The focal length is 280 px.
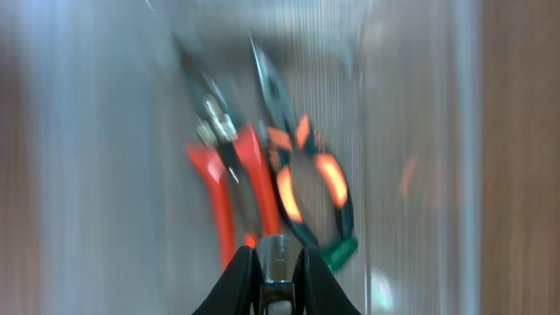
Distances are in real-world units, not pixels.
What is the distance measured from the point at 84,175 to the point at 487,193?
1.107 feet

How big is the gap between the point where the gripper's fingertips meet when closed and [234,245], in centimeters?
13.9

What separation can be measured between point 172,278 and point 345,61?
22.3cm

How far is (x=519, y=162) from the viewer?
25.6 centimetres

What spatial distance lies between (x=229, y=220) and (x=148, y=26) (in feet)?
0.531

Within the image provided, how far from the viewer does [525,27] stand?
0.255 meters

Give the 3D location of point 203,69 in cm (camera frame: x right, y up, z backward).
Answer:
(-5.8, 6.8, -22.2)

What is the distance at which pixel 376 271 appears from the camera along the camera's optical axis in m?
0.241

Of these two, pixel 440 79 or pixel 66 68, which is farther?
pixel 440 79

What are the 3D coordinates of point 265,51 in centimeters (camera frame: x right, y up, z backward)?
(-1.0, 8.4, -22.7)

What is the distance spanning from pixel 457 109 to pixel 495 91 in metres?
0.042

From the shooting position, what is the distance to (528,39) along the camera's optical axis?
255mm

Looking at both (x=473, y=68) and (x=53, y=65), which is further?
(x=473, y=68)

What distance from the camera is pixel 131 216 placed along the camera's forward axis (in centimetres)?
21.7

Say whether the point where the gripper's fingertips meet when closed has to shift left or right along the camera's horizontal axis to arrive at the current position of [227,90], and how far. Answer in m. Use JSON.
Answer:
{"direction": "left", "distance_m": 0.039}

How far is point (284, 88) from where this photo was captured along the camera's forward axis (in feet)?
0.753

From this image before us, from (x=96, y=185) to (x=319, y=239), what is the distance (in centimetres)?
17.9

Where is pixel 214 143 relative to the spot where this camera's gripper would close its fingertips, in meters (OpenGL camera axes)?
(-0.049, 0.045, -0.128)

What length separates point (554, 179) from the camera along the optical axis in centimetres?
26.0

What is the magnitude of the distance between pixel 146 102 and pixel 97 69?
4.3 cm

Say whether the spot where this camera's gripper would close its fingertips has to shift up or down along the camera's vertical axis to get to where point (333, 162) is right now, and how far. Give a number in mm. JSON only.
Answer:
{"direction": "up", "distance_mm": 30}

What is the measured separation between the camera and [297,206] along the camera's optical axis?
231 millimetres

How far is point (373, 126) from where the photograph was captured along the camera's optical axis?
9.40 inches

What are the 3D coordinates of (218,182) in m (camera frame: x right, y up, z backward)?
(-0.045, -0.020, -0.216)
